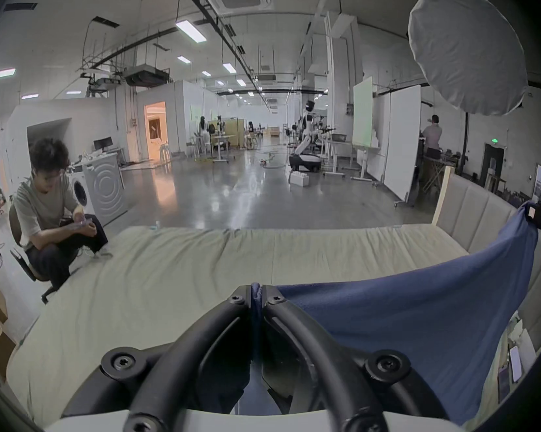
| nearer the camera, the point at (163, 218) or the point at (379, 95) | point at (163, 218) |
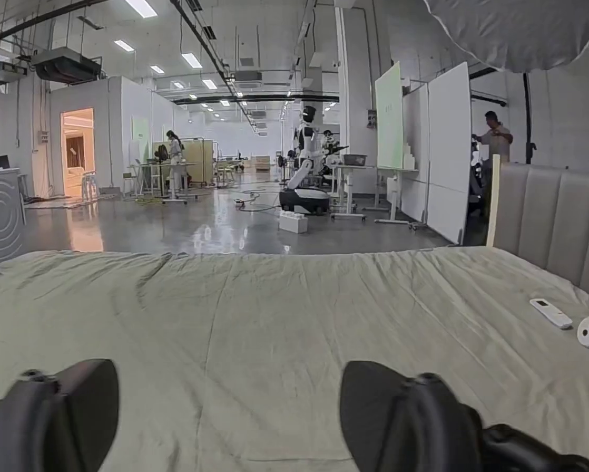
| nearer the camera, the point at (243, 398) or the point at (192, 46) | point at (243, 398) |
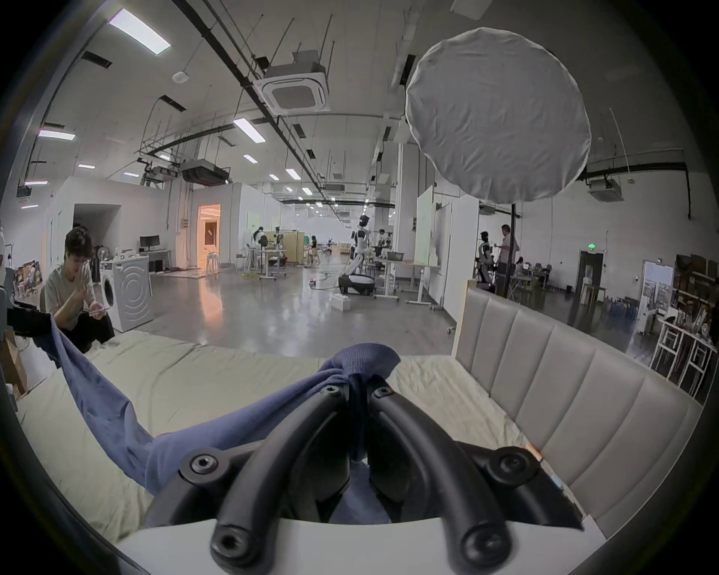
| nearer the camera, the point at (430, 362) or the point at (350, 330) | point at (430, 362) |
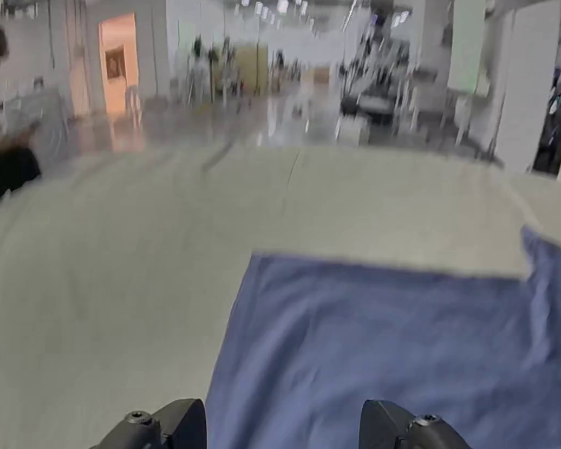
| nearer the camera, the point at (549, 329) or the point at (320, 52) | point at (549, 329) |
